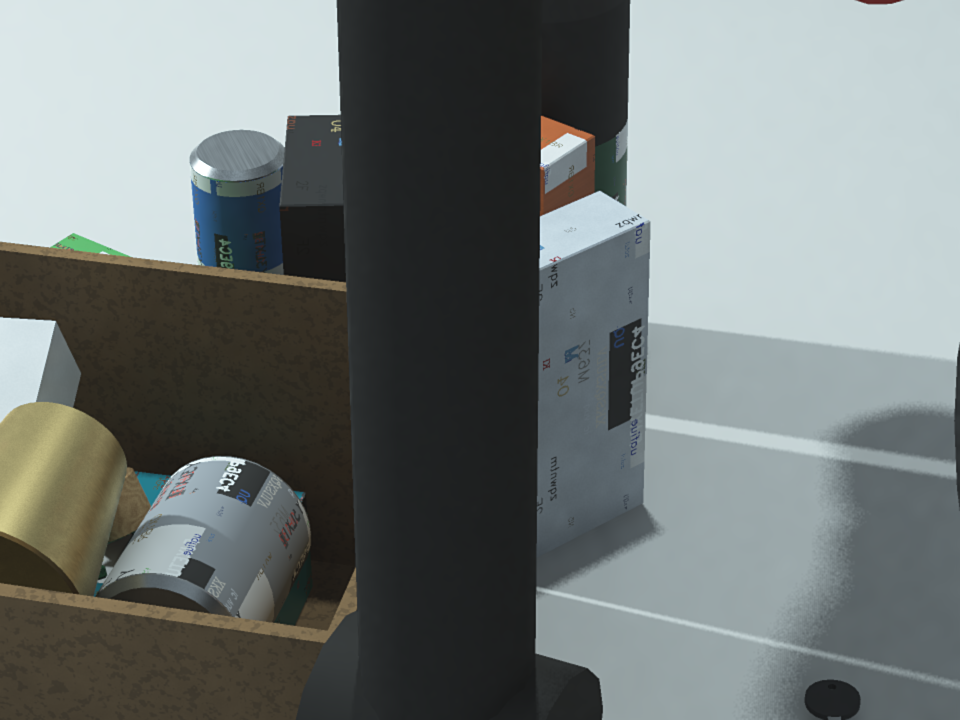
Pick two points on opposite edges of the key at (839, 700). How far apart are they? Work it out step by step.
Actual span: about 2.6 cm
Opposite edges: (805, 700), (860, 700)
Apparent span = 860 - 805 = 55 px
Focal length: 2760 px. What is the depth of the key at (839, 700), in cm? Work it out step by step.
Distance from the camera = focal length * actual span / apparent span = 2760 * 2.6 / 55 = 130.5 cm
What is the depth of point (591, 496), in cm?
142.2
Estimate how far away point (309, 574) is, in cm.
138.4
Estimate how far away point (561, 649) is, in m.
1.356
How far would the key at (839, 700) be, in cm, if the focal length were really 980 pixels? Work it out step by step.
Distance from the camera = focal length * actual span / apparent span = 980 * 2.6 / 55 = 46.3 cm
